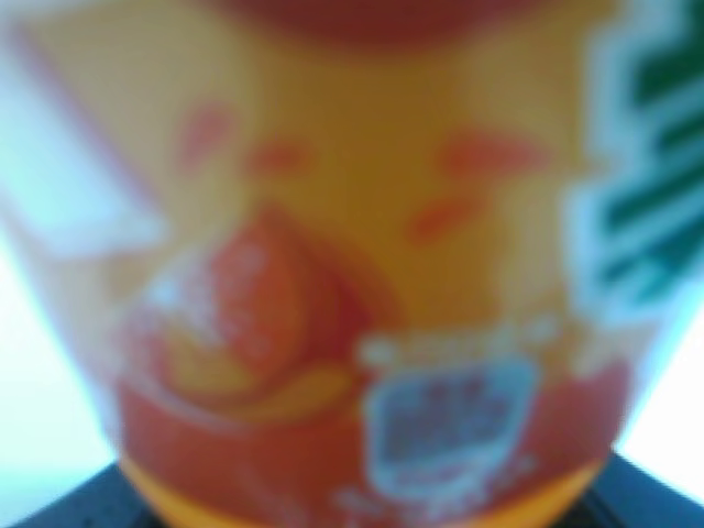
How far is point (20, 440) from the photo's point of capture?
0.15m

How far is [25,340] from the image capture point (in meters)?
0.18
